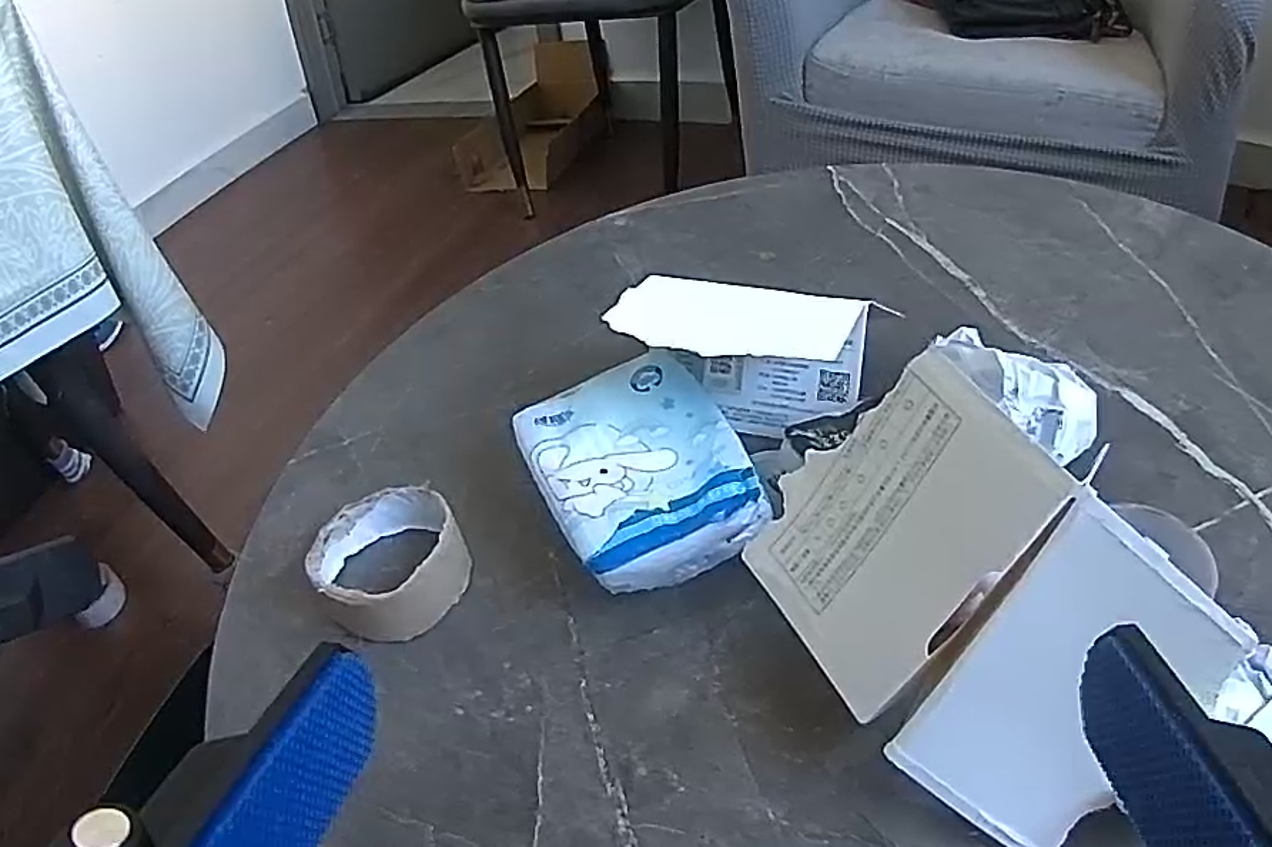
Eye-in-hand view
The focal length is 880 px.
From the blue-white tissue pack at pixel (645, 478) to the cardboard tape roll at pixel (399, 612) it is 8 cm.
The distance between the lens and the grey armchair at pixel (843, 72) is 109 cm.
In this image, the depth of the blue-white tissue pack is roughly 25 cm.
